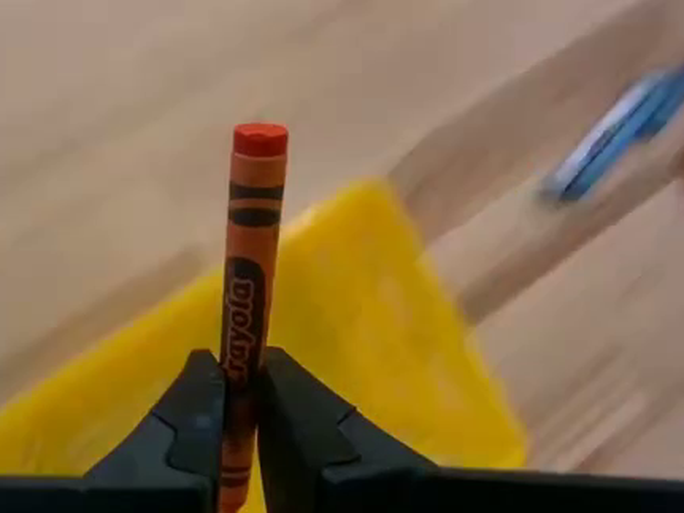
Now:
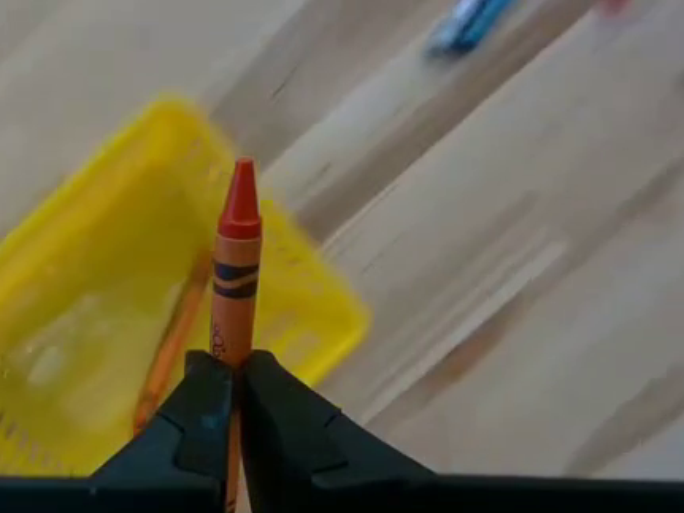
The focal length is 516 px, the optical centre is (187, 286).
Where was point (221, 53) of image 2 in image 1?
[359, 159]
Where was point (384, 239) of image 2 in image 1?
[486, 366]
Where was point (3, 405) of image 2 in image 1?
hidden
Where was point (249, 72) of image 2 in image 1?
[382, 182]
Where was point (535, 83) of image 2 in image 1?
[623, 240]
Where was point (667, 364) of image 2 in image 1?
out of view
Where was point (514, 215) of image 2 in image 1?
[602, 361]
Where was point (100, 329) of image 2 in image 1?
hidden
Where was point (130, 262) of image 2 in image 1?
hidden
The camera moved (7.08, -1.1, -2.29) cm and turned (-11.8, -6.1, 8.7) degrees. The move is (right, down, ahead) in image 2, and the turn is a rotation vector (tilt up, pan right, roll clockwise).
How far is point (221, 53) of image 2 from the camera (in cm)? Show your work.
In image 1: (359, 159)
Lens distortion: small
With the camera's turn undone = (359, 159) rotated by (11.8, 6.1, -8.7) degrees = (407, -3)
Shift in x = 407 - 221 = 186 px
Pixels from centre = 407 - 187 = 220 px
Depth = (focal length * move right - pixels from centre * move ahead) / shift = (516 * 7.08 - 220 * (-2.29)) / 186 = (3653.28 - (-503.8)) / 186 = 4157.08 / 186 = 22.3 cm
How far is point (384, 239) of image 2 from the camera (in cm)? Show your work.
In image 1: (486, 366)
Lens distortion: small
With the camera's turn undone = (486, 366) rotated by (11.8, 6.1, -8.7) degrees = (565, 208)
Shift in x = 565 - 384 = 181 px
Pixels from centre = 565 - 187 = 378 px
Depth = (focal length * move right - pixels from centre * move ahead) / shift = (516 * 7.08 - 378 * (-2.29)) / 181 = (3653.28 - (-865.62)) / 181 = 4518.9 / 181 = 25.0 cm
